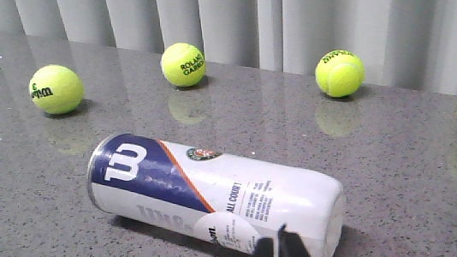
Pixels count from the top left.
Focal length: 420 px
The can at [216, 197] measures seven centimetres across.
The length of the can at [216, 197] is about twenty-one centimetres.
